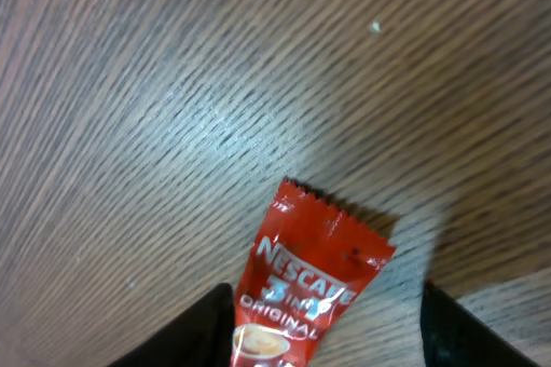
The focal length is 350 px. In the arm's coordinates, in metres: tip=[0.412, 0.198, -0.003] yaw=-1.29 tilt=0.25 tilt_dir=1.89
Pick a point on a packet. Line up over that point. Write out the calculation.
Packet: at (320, 255)
Where the gripper would land: (328, 295)
Gap right in the image ~ -0.003 m
Gap up in the image ~ 0.012 m
Image right, in the arm's axes = (cos(yaw), sin(yaw)) = (cos(-1.29), sin(-1.29)) = (0.277, -0.961)
Image up, in the arm's axes = (-sin(yaw), cos(yaw)) = (0.961, 0.277)
Move = gap right * image right + gap up * image up = -0.003 * (0.277, -0.961) + 0.012 * (0.961, 0.277) = (0.011, 0.006) m
New position = tip + move = (0.412, 0.198) + (0.011, 0.006) = (0.423, 0.204) m
Length of the move = sqrt(0.011**2 + 0.006**2) = 0.013 m
Lined up already (within 0.02 m)? 0.013 < 0.02, so yes
